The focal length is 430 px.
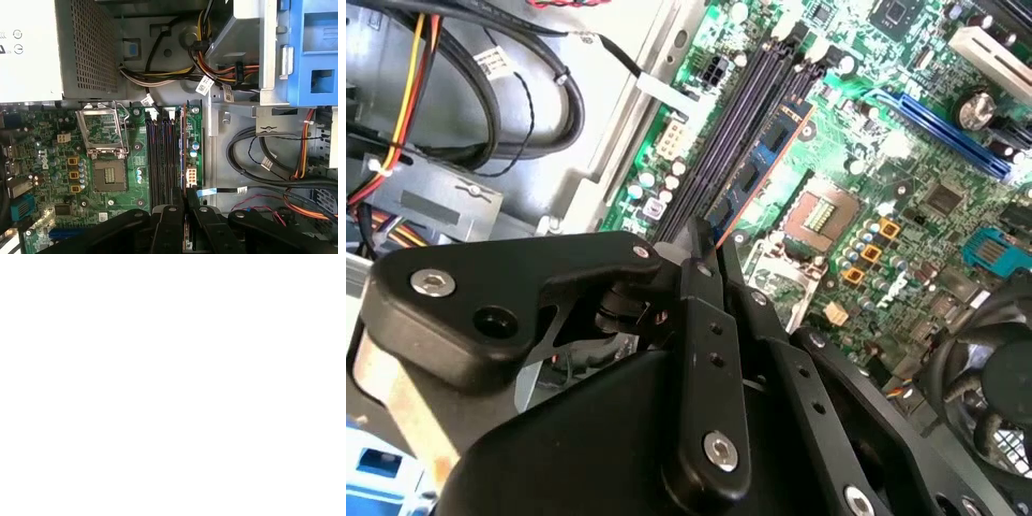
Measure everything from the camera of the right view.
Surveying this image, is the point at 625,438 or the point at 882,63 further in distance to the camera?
the point at 882,63

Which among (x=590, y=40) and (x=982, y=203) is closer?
(x=590, y=40)

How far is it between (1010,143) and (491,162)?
30.8 cm

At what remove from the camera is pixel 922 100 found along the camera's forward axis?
9.47 inches

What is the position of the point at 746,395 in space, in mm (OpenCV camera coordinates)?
(12, 28, 87)

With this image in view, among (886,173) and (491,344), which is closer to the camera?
(491,344)

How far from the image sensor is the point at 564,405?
66mm

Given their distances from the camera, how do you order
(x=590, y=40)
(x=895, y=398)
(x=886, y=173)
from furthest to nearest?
(x=895, y=398), (x=886, y=173), (x=590, y=40)

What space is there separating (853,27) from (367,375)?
9.83 inches

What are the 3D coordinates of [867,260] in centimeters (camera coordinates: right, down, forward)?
(12.0, 0.2, 28.2)

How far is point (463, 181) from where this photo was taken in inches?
7.79

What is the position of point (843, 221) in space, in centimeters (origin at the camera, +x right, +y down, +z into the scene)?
(9.9, -2.3, 26.8)

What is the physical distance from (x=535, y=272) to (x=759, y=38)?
0.19 metres

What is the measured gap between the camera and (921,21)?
0.22m

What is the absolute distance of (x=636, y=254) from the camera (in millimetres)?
110

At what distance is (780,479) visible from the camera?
0.228ft

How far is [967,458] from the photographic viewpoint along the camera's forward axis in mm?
243

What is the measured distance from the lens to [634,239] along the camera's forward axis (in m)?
0.12

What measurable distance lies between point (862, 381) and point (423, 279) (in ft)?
0.32

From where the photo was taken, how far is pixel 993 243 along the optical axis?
0.27m

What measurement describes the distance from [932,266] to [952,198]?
4.9cm

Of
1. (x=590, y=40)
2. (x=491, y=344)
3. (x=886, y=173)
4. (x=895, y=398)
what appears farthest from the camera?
(x=895, y=398)

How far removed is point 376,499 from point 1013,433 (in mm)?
269
